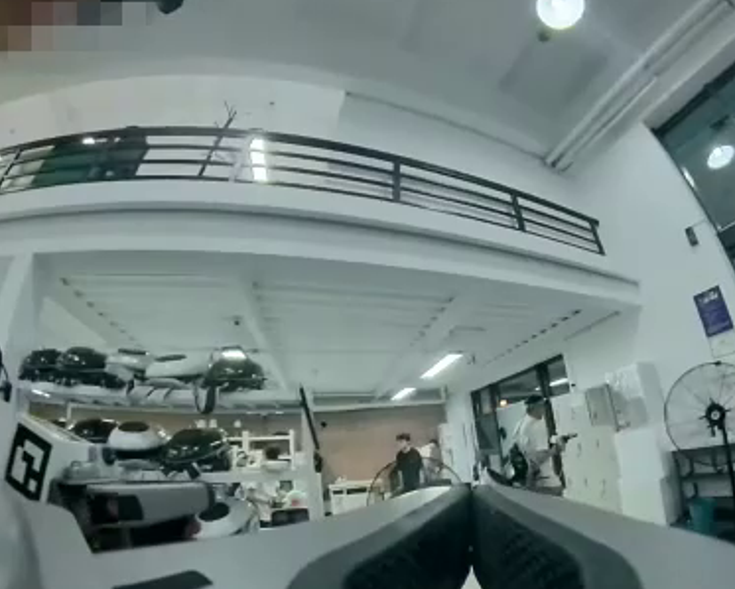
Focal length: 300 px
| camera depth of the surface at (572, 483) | 2.61 m |
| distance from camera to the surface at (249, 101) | 4.72 m |
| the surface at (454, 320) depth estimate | 3.22 m |
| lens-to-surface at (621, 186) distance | 2.88 m |
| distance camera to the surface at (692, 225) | 1.89 m |
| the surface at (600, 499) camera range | 2.15 m |
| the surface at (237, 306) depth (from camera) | 3.15 m |
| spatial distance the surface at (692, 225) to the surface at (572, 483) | 3.49 m |
